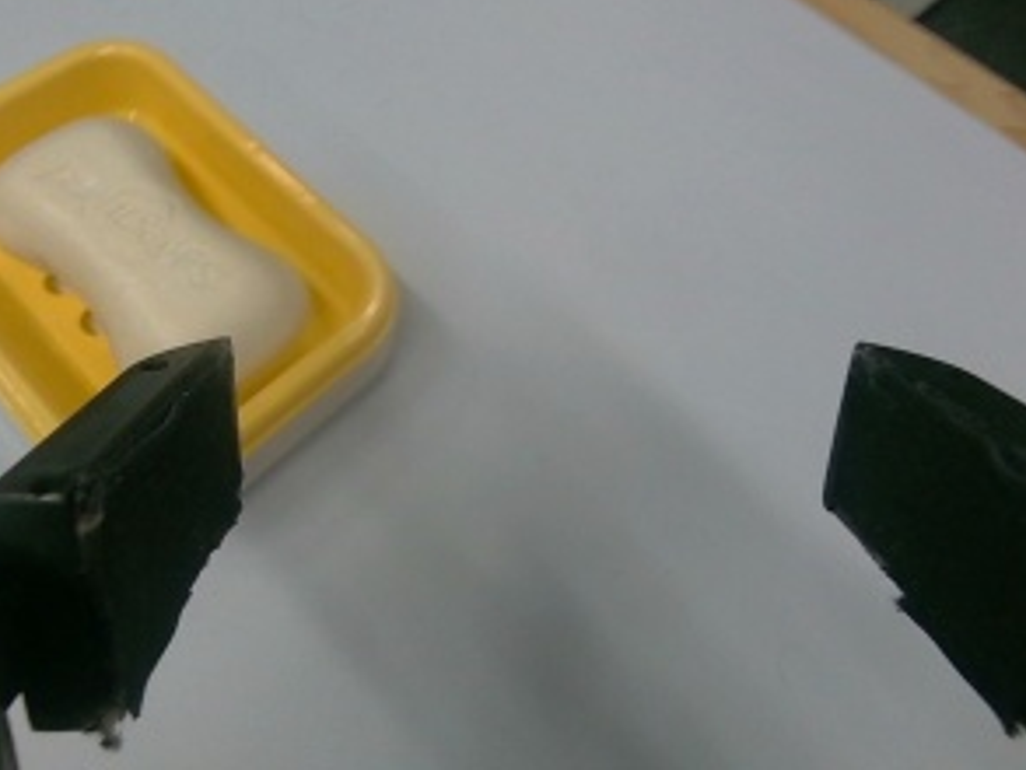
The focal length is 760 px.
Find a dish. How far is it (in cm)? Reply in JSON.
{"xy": [365, 306], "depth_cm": 19.3}
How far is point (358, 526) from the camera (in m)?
0.20
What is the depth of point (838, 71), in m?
0.30
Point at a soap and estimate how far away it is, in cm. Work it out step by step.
Pixel: (145, 253)
Endpoints: (91, 314), (196, 201)
Apparent size = sqrt((196 - 91)^2 + (314 - 201)^2) = 154 px
Real size: about 3.8 cm
Distance = focal length * real size / apparent size = 760 * 3.8 / 154 = 18.8 cm
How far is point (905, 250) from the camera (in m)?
0.27
